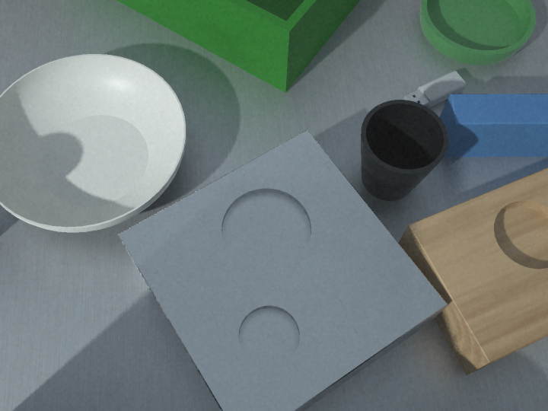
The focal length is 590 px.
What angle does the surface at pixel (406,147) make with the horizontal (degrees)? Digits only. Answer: 81
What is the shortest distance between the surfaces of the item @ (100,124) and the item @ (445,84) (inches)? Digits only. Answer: 5.7
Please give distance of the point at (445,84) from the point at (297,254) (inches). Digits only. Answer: 6.7
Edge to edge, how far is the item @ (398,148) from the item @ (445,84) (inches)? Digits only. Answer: 1.3
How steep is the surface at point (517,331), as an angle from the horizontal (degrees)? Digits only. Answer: 0
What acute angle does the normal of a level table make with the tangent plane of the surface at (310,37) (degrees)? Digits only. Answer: 0
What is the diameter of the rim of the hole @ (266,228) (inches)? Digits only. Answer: 1.9
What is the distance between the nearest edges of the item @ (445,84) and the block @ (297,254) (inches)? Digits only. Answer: 3.2
